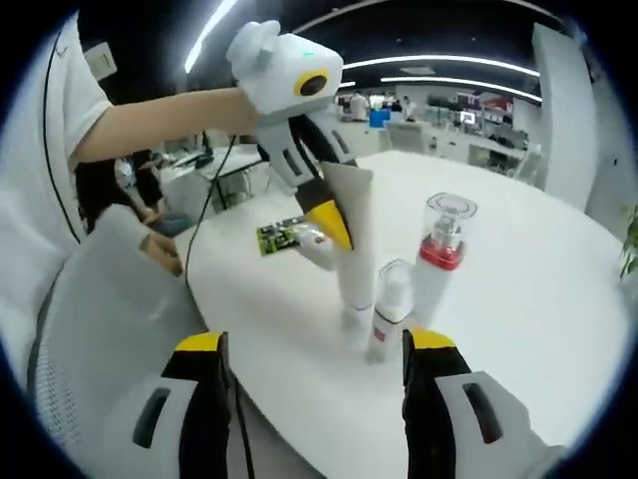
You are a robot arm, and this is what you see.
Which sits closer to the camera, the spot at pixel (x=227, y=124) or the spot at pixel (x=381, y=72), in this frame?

When the spot at pixel (x=227, y=124) and the spot at pixel (x=381, y=72) are compared by distance to the camera, the closer is the spot at pixel (x=227, y=124).

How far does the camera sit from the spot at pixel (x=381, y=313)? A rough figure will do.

As far as I can tell, the spot at pixel (x=381, y=313) is 16 centimetres from the camera.

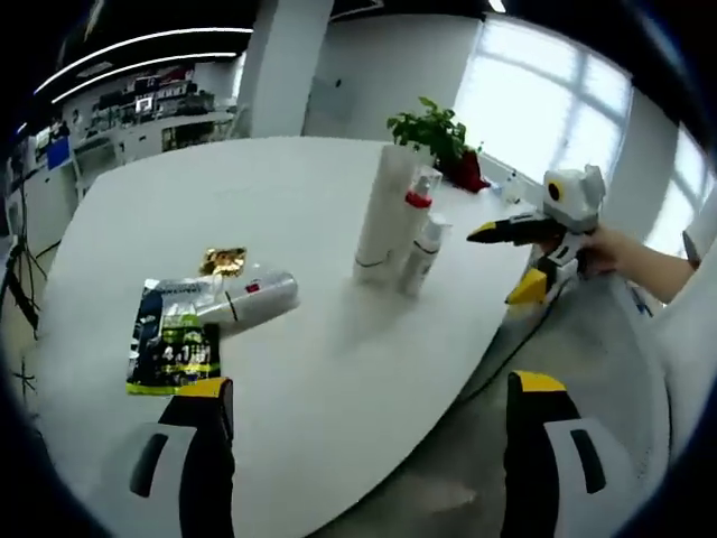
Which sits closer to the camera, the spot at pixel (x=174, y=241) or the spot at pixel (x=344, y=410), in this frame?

When the spot at pixel (x=174, y=241) and the spot at pixel (x=344, y=410) are compared by distance to the camera, the closer is the spot at pixel (x=344, y=410).

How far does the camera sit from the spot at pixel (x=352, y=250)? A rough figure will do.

As far as I can tell, the spot at pixel (x=352, y=250) is 39 centimetres from the camera.

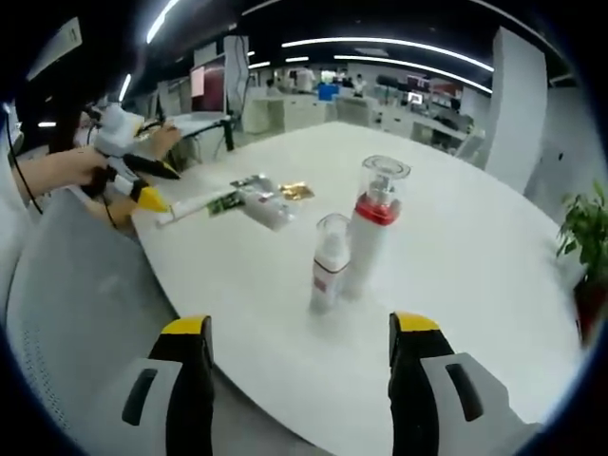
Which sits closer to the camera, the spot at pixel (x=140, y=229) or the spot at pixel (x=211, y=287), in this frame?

When the spot at pixel (x=140, y=229) and the spot at pixel (x=211, y=287) are compared by distance to the camera, the closer is the spot at pixel (x=211, y=287).

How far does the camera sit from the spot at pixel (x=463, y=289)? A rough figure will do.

As far as I can tell, the spot at pixel (x=463, y=289) is 23 centimetres from the camera.

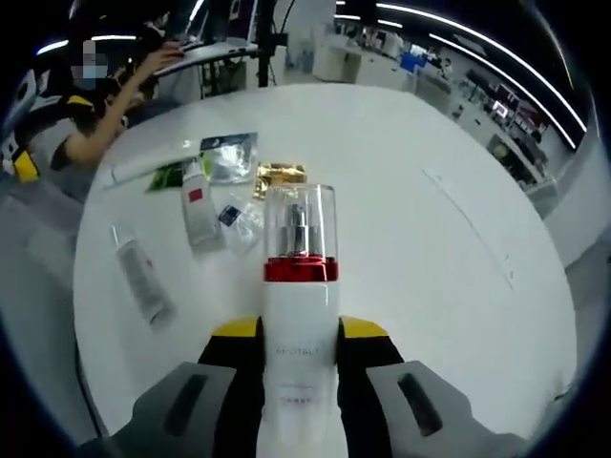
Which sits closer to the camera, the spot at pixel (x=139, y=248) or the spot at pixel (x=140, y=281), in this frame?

When the spot at pixel (x=139, y=248) and the spot at pixel (x=140, y=281) are compared by distance to the camera, the closer is the spot at pixel (x=140, y=281).

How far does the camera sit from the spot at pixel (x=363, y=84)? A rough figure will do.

As far as I can tell, the spot at pixel (x=363, y=84) is 219 centimetres from the camera.

